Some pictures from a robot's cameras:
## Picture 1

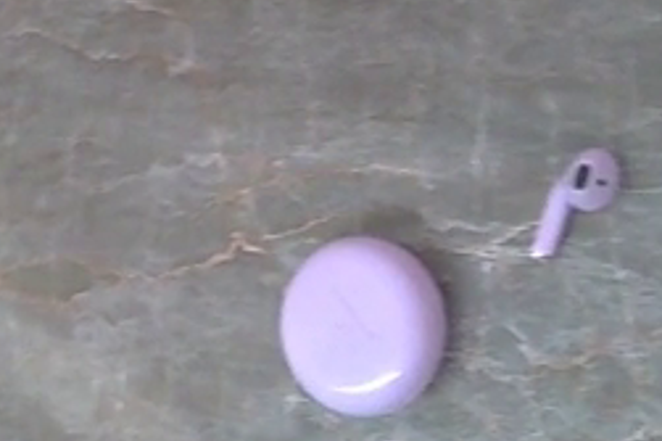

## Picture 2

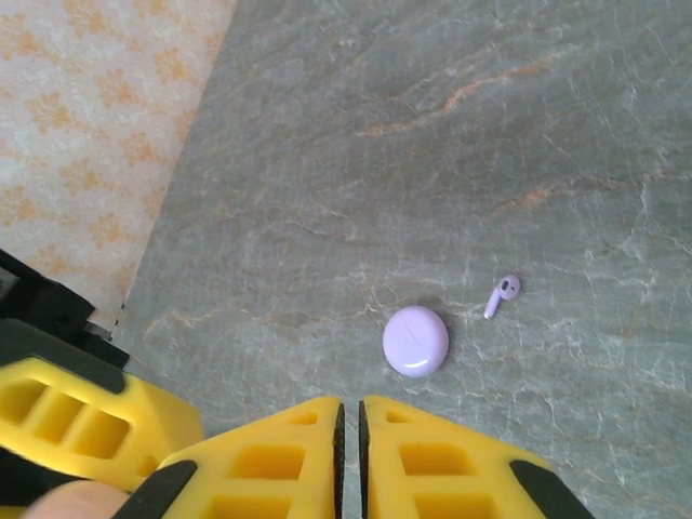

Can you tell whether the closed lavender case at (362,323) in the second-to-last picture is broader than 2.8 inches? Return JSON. {"result": false}
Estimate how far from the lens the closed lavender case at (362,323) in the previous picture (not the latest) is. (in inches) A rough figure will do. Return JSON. {"result_in": 11}
